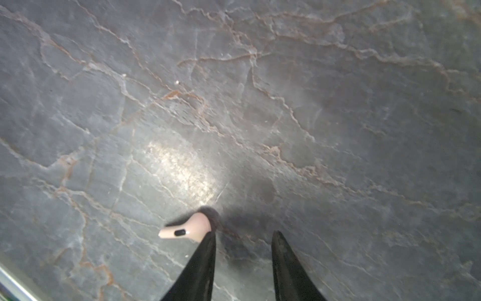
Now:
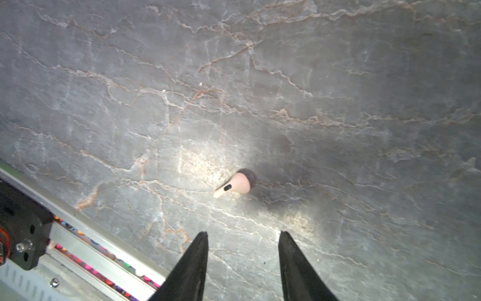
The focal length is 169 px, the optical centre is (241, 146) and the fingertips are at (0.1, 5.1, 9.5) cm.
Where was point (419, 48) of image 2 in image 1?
[444, 123]
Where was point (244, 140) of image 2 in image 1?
[218, 172]
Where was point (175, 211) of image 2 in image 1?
[102, 240]
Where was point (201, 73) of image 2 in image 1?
[181, 68]
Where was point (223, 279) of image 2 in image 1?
out of view
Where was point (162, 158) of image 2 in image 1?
[99, 165]
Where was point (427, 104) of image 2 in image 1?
[438, 189]
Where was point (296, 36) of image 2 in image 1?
[312, 63]
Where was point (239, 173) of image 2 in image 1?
[201, 214]
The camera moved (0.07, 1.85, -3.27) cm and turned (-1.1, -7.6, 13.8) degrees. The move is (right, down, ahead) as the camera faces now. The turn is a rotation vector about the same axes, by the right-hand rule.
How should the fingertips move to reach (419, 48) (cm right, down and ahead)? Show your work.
In image 1: (444, 123)
Lens distortion: small
Corrected for the turn = (444, 123) rotated by (1.1, 7.6, -13.8) degrees = (496, 54)
Shift in x = 496 − 419 = 77 px
Pixels from centre = 496 − 241 = 255 px
Depth = (focal length × move right − pixels from centre × move ahead) ÷ shift = (169 × 0.07 − 255 × (-3.27)) ÷ 77 = (11.83 − (-833.85)) ÷ 77 = 845.68 ÷ 77 = 11.0 cm
Right of the camera ≈ 11.7 cm
Down from the camera ≈ -6.0 cm
From the fingertips = (right, down, depth) − fingertips = (11.7, -6.0, 11.0) − (0.1, 5.1, 9.5) = (11.6, -11.1, 1.5) cm
Between the fingers? no
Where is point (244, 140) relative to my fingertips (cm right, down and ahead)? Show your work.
In image 1: (218, 172)
Lens distortion: small
Corrected for the turn = (218, 172) rotated by (1.1, 7.6, -13.8) degrees = (247, 171)
Shift in y = 171 − 140 = 31 px
Pixels from centre = 171 − 146 = 25 px
Depth = (focal length × move down − pixels from centre × move ahead) ÷ shift = (169 × 1.85 − 25 × (-3.27)) ÷ 31 = (312.65 − (-81.75)) ÷ 31 = 394.4 ÷ 31 = 12.7 cm
Right of the camera = (x − centre x) × depth ÷ focal length = (244 − 241) × 12.7 ÷ 169 = 0.2 cm
Down from the camera = (y − centre y) × depth ÷ focal length = (140 − 146) × 12.7 ÷ 169 = -0.5 cm
From the fingertips = (right, down, depth) − fingertips = (0.2, -0.5, 12.7) − (0.1, 5.1, 9.5) = (0.1, -5.6, 3.2) cm
Between the fingers? no
